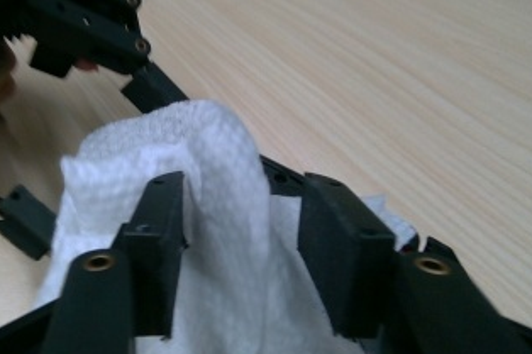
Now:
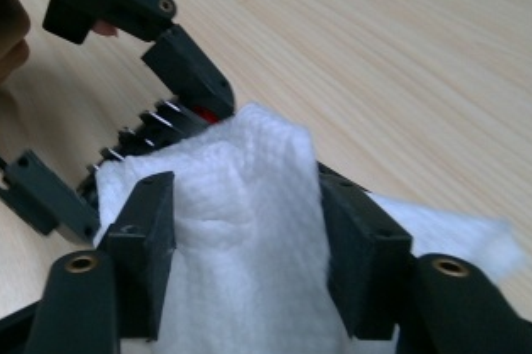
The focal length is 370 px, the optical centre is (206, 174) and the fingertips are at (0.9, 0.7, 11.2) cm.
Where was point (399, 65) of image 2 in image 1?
[375, 65]
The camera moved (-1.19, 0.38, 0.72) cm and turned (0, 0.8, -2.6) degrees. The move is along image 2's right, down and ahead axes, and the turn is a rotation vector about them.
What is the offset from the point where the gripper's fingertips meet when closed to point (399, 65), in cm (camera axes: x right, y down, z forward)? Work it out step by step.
Same point in image 1: (375, 65)
Lens distortion: small
Without the rotation = (375, 65) rotated by (0, -0.8, 2.6) degrees = (374, 73)
Shift in x = 374 − 399 = -25 px
Pixels from centre = 374 − 206 = 168 px
Depth = (focal length × move right − pixels from centre × move ahead) / shift = (370 × (-1.19) − 168 × 0.72) / (-25) = (-440.3 − 120.96) / (-25) = -561.26 / (-25) = 22.5 cm
Right of the camera ≈ 11.9 cm
Down from the camera ≈ -6.7 cm
From the fingertips = (right, down, depth) − fingertips = (11.9, -6.7, 22.5) − (0.9, 0.7, 11.2) = (11.0, -7.4, 11.3) cm
Between the fingers? no
